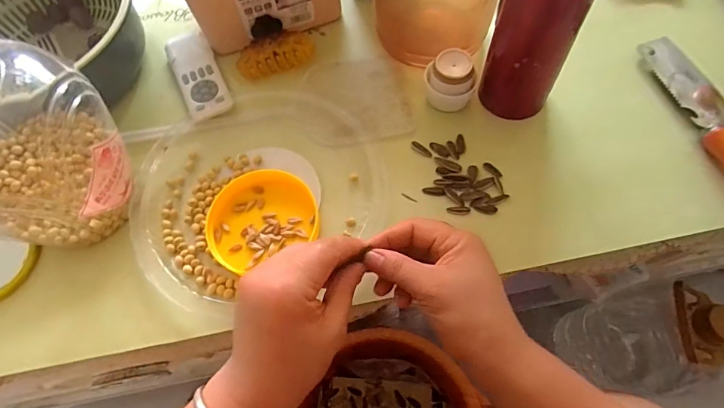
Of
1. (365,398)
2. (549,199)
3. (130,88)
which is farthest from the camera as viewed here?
(365,398)

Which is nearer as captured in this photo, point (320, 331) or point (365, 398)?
point (320, 331)

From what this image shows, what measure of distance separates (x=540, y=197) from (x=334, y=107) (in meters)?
0.225

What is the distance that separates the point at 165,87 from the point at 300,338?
36.1cm

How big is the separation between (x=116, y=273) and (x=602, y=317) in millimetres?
758

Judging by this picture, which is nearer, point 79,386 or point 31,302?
point 31,302

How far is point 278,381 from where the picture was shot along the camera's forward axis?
259 millimetres

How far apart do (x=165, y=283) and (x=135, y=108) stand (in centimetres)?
22.3

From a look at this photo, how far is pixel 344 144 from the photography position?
1.381 feet

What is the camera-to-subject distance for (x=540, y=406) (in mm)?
259

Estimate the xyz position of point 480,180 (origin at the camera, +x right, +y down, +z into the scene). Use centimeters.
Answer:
(11.2, -2.2, 39.5)

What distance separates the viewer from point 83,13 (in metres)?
0.522

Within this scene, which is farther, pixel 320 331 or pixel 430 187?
pixel 430 187

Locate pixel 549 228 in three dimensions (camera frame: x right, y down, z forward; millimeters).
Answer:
(170, 22, 380)

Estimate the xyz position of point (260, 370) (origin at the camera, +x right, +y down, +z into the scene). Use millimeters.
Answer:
(-61, 100, 253)

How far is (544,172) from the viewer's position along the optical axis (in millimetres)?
406

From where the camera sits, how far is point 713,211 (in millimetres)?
363

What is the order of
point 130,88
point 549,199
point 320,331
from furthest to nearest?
point 130,88
point 549,199
point 320,331

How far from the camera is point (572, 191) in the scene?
398 mm

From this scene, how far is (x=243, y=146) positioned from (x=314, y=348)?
0.246 m

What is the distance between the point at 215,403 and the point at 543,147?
35.9cm

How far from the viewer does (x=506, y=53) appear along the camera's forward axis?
0.376m

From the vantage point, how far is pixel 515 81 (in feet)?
1.285
